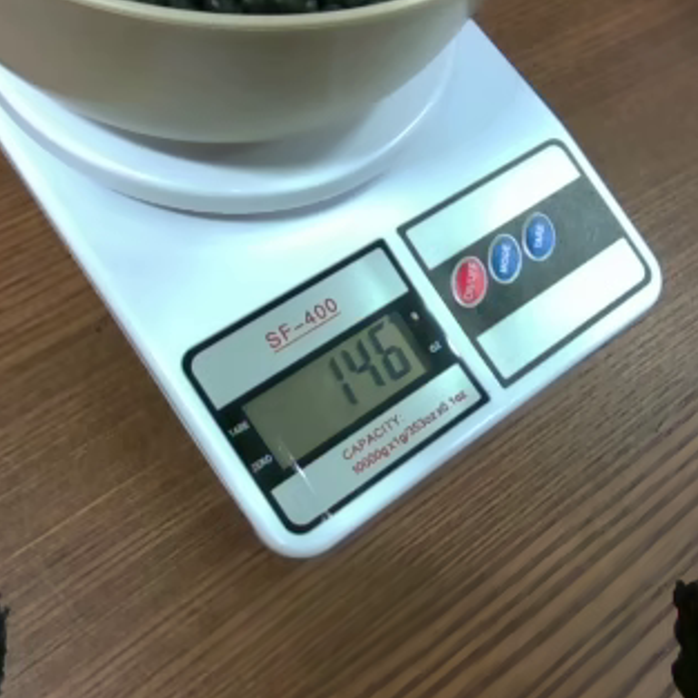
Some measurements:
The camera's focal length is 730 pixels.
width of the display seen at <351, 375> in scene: 0.020 metres
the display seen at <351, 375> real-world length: 0.051 metres
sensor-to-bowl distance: 0.137 metres
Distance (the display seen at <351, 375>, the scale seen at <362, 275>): 0.029 metres
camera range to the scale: 0.205 metres
